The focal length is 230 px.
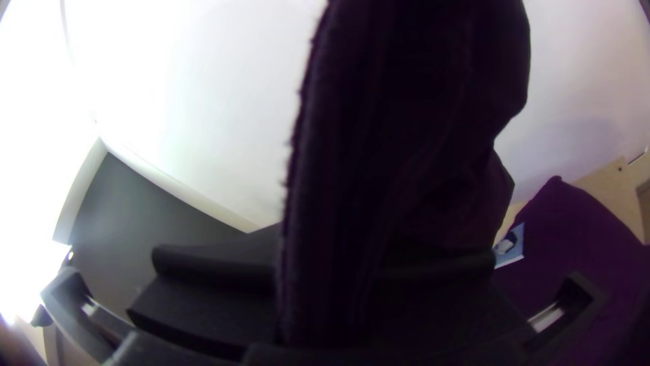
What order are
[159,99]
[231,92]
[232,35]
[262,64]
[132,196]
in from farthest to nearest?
[132,196]
[159,99]
[231,92]
[262,64]
[232,35]

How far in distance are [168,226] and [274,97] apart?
64.20 inches

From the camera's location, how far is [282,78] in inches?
15.19

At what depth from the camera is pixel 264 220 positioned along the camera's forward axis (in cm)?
123.6

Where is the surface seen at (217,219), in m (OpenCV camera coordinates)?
(-0.883, 0.525, 1.698)

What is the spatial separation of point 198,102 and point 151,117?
0.996 feet

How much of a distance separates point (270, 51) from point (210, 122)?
1.018 ft

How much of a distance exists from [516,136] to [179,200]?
1.982 metres

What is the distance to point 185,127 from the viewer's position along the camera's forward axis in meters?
0.606

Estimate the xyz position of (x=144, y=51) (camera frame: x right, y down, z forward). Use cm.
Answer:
(-41.8, -24.0, 37.4)

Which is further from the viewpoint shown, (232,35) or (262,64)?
(262,64)

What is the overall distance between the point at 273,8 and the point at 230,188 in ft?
2.684

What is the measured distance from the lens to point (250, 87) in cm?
42.1

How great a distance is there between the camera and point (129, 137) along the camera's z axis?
83.1 centimetres

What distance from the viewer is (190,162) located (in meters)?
0.815

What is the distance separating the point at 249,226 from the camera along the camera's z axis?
1.532 meters

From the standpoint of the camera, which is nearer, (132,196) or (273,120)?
(273,120)

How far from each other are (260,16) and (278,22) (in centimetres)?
3.0

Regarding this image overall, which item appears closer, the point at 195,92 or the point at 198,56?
the point at 198,56

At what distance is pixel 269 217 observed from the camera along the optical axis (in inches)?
44.76

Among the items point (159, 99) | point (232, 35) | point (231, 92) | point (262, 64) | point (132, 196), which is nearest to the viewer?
point (232, 35)

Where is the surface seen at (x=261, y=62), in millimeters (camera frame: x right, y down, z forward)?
(-109, -158, 365)

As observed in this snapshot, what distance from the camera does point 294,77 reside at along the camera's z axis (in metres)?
0.380
